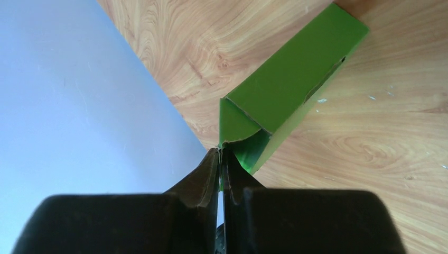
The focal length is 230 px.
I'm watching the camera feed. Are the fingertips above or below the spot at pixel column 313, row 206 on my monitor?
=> above
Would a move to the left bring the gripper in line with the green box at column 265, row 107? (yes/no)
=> no
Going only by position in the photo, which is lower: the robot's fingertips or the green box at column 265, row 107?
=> the robot's fingertips
